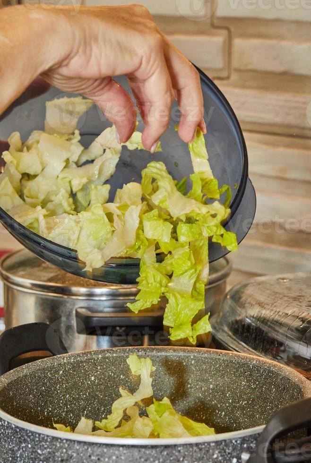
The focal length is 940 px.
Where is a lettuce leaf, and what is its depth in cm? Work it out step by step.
Position in the image: (130, 398)
Edge pixels: (106, 430), (151, 360)
Span in pixels = √((151 - 106)² + (430 - 360)²) = 83 px
Real span ≈ 6.2 cm
Distance = focal length × real span / span in pixels = 940 × 6.2 / 83 = 70.2 cm
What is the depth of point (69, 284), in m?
0.85
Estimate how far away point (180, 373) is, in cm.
72.0
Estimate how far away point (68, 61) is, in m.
0.68
